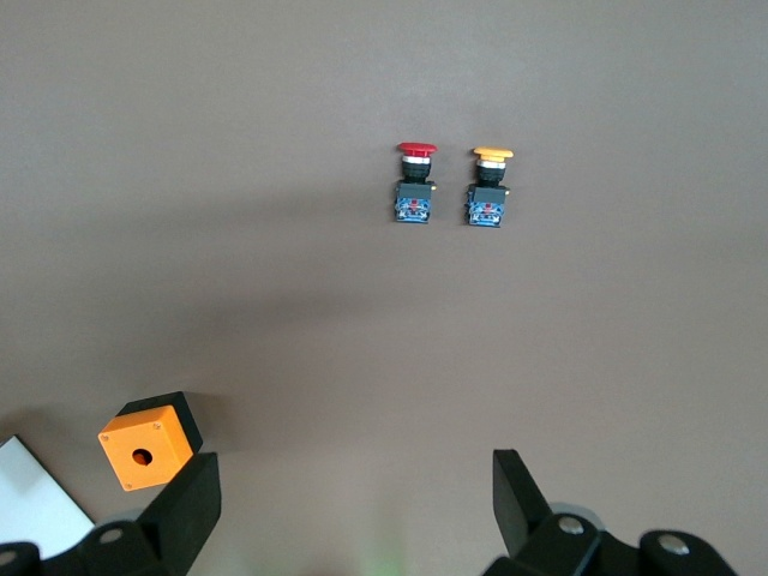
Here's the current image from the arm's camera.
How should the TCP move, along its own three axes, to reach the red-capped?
Right by 40 mm / up by 161 mm / forward by 302 mm
